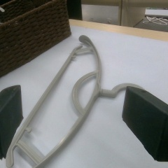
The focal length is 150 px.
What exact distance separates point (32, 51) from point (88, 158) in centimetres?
32.4

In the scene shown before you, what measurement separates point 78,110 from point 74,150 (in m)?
0.069

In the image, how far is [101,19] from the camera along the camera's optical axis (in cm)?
212.2

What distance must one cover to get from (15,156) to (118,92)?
21.2 cm

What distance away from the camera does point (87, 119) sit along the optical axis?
0.263 meters

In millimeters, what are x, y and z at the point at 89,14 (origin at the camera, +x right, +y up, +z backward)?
(67, 983, -2182)

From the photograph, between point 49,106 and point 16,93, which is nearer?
point 16,93

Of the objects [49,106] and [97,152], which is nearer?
[97,152]

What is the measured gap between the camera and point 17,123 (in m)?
0.087

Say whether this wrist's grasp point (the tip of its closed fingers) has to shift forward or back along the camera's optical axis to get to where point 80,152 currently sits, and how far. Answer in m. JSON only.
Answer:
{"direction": "forward", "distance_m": 0.109}

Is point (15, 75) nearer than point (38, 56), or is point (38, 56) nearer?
point (15, 75)

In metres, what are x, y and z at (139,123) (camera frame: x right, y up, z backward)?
(0.030, -0.022, -0.092)

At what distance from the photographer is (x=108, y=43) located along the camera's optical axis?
1.475 ft

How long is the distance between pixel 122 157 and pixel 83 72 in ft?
0.653

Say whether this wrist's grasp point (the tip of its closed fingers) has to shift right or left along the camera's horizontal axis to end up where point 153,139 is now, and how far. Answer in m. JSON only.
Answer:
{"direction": "right", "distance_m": 0.044}

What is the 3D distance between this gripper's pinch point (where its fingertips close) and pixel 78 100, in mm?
181

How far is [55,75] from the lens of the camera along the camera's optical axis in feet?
1.146

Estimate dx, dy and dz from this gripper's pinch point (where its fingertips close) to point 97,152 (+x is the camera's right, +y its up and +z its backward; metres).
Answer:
(0.028, -0.091, -0.107)

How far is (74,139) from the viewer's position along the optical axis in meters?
0.237

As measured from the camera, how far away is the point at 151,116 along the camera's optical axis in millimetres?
82

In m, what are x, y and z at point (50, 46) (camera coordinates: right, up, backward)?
(-0.104, 0.117, -0.464)

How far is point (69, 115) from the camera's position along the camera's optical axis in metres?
0.270

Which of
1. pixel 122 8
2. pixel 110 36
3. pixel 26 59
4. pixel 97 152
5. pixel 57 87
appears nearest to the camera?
pixel 97 152

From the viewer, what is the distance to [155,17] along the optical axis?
2.017 meters

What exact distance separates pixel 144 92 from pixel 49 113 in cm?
21.3

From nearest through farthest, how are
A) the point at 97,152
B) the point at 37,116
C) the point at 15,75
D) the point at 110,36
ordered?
the point at 97,152, the point at 37,116, the point at 15,75, the point at 110,36

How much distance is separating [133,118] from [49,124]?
191 millimetres
